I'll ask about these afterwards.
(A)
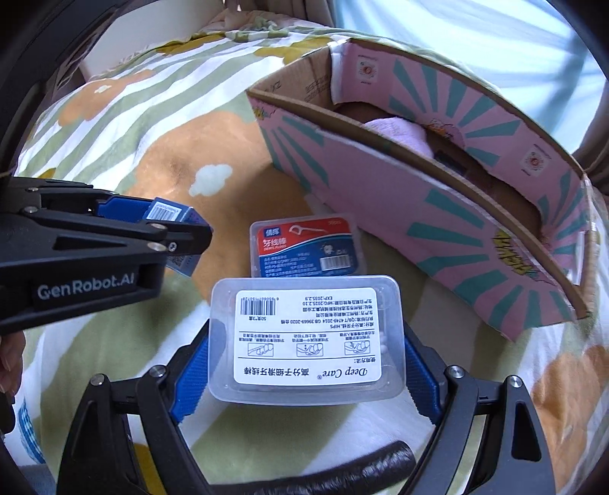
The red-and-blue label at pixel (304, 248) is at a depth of 155 millimeters.
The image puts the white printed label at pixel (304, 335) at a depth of 87 millimeters.
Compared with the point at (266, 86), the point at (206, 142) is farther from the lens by 80 millimeters.
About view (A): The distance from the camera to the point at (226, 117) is 255 millimeters.
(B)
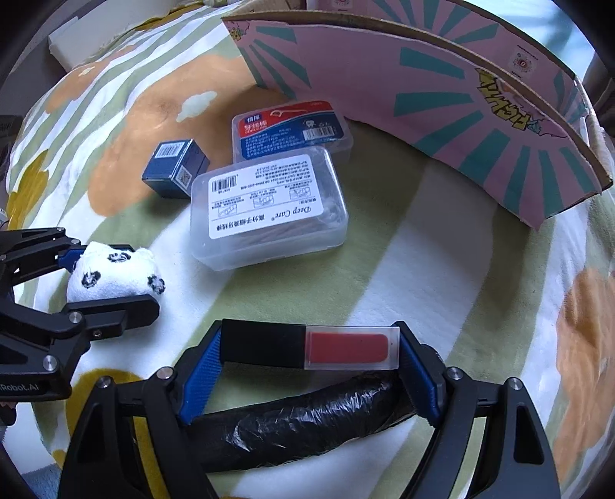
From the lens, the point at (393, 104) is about 128 millimeters away.
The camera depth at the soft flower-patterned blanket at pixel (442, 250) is 131 millimeters.
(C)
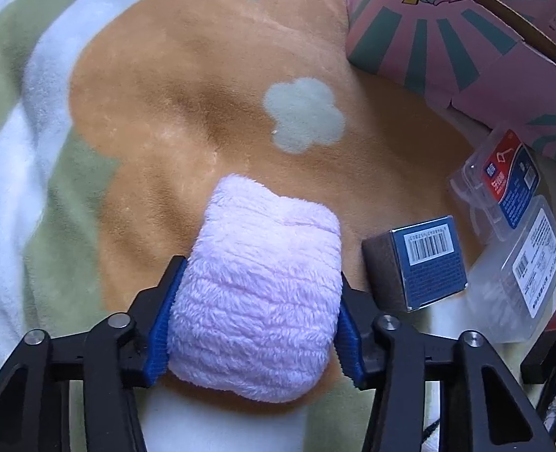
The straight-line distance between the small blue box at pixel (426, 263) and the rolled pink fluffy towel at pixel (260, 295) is 71 millimeters.
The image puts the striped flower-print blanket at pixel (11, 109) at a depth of 117 millimeters.
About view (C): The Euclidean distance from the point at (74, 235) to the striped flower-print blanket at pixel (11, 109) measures 99 millimeters.
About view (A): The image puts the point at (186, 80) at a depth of 312 millimeters.
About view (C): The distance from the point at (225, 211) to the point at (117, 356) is 60 millimeters.
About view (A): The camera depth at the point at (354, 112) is 240 millimeters.
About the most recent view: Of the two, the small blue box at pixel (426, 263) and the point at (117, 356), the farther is the small blue box at pixel (426, 263).
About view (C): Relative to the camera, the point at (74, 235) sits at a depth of 113 millimeters.
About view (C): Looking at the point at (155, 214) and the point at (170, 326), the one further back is the point at (155, 214).
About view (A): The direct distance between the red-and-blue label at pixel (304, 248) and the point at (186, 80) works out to 441 millimeters.
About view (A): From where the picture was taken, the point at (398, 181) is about 124 millimeters away.
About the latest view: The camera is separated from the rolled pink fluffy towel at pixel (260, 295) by 89 millimeters.
